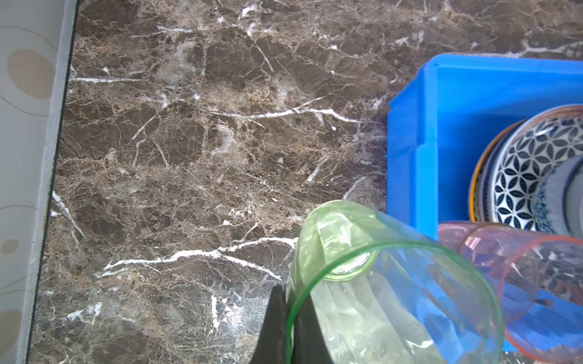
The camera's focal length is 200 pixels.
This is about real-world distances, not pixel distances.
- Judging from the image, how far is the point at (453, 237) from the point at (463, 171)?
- roughly 5.3 inches
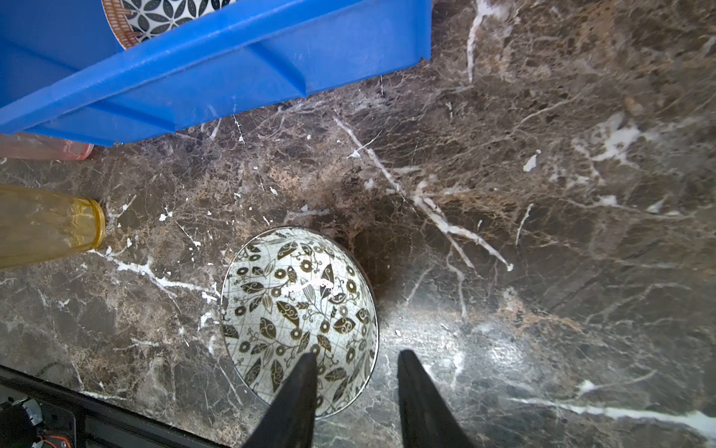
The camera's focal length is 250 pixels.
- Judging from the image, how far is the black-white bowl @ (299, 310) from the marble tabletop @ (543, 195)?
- roughly 7.9 inches
